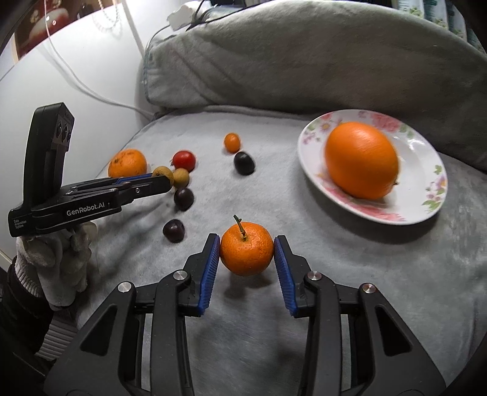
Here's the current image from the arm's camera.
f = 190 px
> What's the camera depth reading for the small stemmed mandarin? I need it in millimetres.
Estimated at 110 millimeters.
> Does the width of the small stemmed mandarin exceed 75 millimeters?
no
> Work out how far the smooth orange is from the camera's viewpoint. I need it in millimetres.
It's roughly 123 millimeters from the lens.
